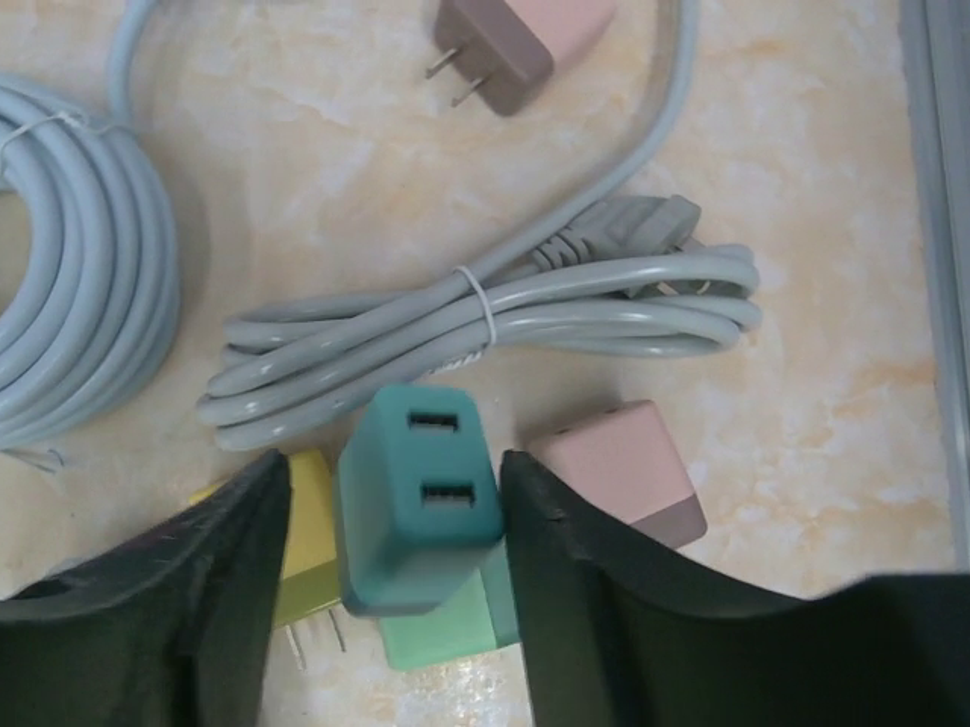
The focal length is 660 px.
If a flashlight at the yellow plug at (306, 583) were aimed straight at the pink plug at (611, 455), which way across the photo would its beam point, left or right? right
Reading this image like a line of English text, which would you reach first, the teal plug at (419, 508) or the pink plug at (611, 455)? the teal plug
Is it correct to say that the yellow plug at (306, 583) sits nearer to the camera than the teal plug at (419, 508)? no
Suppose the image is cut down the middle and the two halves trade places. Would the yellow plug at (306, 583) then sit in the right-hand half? yes
